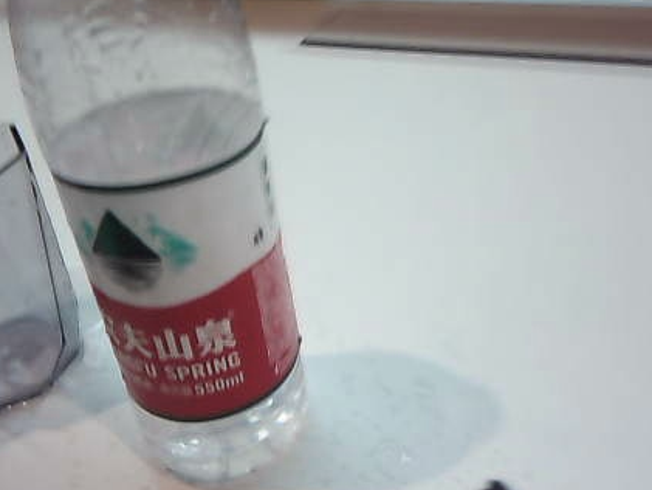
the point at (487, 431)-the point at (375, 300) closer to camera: point at (487, 431)
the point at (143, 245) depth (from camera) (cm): 19
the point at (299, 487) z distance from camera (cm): 25
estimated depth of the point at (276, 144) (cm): 47
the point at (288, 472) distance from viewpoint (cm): 25
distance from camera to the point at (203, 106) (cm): 17
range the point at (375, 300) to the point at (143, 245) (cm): 16
